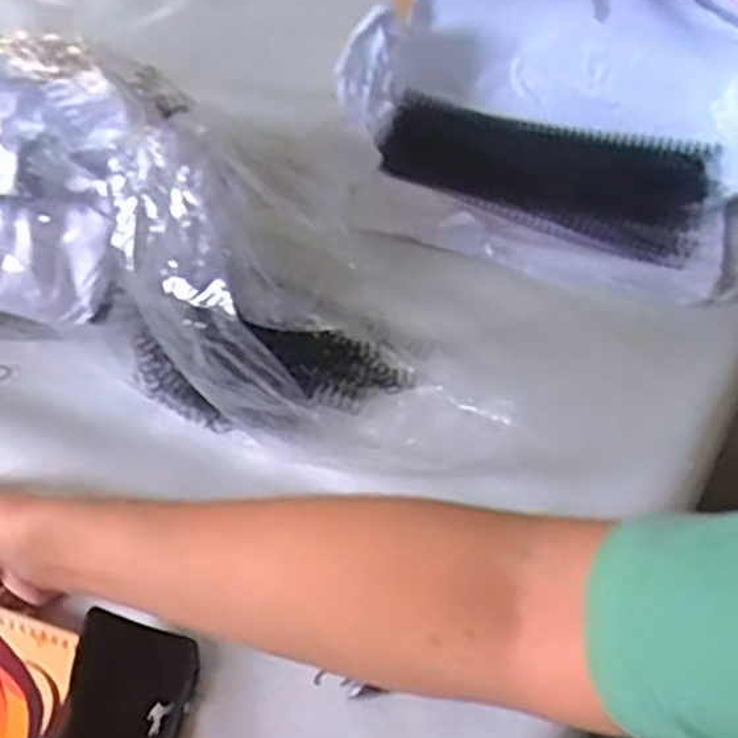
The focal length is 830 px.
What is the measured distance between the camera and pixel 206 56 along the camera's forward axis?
91.1cm

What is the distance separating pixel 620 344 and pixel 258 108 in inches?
18.94

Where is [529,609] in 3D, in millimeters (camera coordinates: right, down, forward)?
(54, 81, 278)

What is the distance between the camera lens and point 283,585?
30.0 centimetres

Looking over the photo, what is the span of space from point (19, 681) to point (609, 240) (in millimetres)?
471

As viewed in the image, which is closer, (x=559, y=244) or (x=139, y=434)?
(x=139, y=434)

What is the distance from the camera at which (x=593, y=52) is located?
25.81 inches

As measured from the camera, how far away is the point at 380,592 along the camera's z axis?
11.42 inches

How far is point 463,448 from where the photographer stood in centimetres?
49.2

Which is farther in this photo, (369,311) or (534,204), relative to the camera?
(534,204)

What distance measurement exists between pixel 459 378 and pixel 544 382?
0.051 metres

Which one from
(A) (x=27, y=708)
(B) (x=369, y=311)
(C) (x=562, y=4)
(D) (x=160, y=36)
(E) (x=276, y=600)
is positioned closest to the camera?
(E) (x=276, y=600)

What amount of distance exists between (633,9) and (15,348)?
1.613 feet

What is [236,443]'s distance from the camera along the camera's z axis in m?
0.502

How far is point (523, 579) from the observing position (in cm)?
28.0

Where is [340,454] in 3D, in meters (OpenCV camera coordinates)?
(-0.017, 0.051, 0.492)

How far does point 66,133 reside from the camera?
0.462m

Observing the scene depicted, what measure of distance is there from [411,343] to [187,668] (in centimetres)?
25.5

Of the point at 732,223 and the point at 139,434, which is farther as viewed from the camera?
the point at 732,223

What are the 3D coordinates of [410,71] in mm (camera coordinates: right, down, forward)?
(30, -229, 679)

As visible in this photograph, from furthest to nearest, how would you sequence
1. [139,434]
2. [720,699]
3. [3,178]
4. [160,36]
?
[160,36], [139,434], [3,178], [720,699]

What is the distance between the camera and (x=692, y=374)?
0.523 m

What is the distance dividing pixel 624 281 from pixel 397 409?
18.0 centimetres
